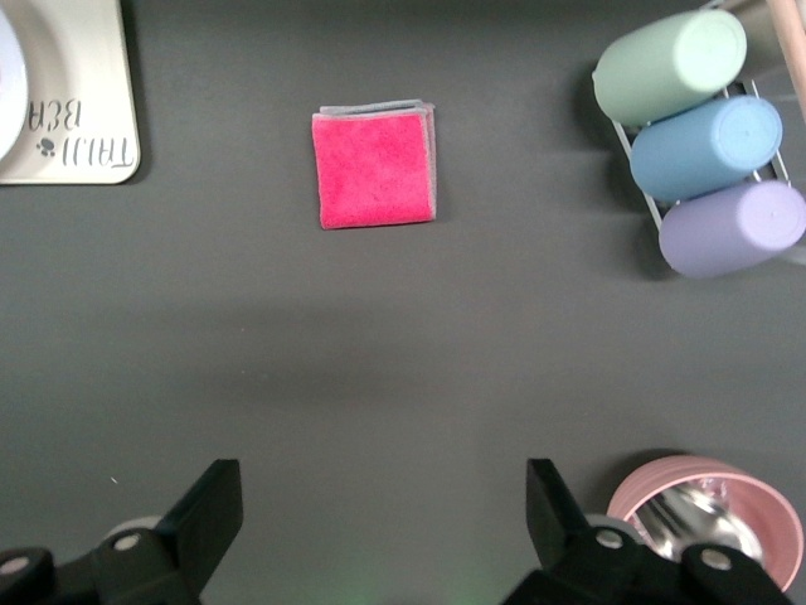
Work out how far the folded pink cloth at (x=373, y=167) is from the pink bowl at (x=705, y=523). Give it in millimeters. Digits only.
516

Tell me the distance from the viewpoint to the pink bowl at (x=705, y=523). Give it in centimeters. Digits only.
51.7

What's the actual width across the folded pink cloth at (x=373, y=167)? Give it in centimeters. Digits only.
12.1

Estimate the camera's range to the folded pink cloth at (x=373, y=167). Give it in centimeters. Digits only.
49.6

